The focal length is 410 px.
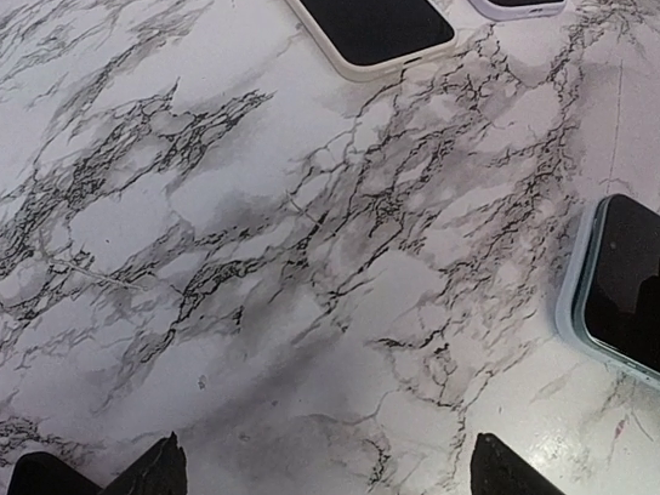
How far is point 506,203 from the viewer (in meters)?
0.18

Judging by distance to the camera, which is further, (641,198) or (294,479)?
(641,198)

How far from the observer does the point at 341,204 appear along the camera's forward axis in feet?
0.60

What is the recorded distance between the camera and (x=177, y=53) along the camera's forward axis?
0.21m

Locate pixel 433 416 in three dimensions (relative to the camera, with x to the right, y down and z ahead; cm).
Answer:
(4.2, 6.8, 15.2)

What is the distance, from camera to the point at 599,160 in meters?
0.19

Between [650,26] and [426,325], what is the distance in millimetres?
321

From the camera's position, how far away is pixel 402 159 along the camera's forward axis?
7.43 inches

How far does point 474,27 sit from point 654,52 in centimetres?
16.0

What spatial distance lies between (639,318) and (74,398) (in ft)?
0.83

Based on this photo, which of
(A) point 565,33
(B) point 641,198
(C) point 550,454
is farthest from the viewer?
(A) point 565,33

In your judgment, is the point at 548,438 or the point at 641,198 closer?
the point at 548,438

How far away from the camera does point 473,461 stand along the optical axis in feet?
0.30

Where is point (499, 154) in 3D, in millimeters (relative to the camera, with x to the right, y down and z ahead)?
(85, -46, 190)

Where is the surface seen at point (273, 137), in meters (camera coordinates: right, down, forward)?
(-0.027, -0.053, 0.193)

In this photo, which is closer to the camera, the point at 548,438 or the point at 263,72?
the point at 548,438

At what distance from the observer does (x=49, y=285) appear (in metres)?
0.17

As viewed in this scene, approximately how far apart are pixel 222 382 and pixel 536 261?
0.15 m

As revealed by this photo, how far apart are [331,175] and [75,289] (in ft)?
0.44

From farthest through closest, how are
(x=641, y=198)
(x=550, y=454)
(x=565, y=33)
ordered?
1. (x=565, y=33)
2. (x=641, y=198)
3. (x=550, y=454)

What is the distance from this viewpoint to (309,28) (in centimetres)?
21.0

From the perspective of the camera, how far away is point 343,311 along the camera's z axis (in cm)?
16.6

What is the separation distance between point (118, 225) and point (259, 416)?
0.365ft
